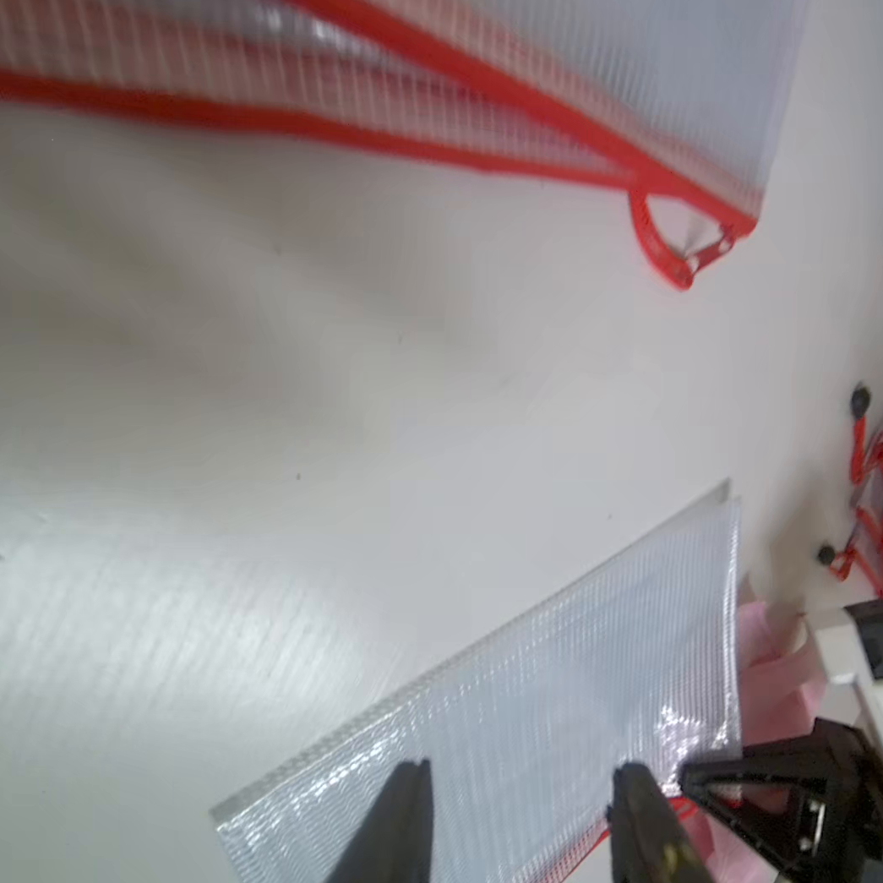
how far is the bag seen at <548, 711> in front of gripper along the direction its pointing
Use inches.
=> 4.4 in.
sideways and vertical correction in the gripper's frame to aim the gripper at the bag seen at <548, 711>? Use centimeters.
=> 1.1 cm right, 11.1 cm down.
